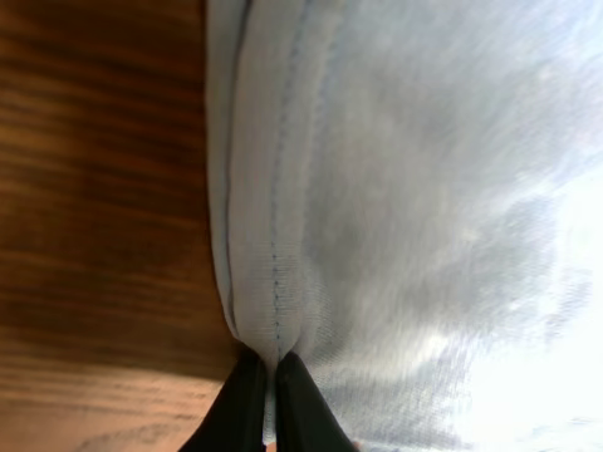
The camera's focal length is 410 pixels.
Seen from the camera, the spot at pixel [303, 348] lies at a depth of 9.3cm.
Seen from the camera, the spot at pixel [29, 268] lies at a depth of 7.6cm.
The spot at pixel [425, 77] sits 7.7cm from the camera.
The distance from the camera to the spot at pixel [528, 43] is 7.9cm.
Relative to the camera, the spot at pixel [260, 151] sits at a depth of 7.6cm.
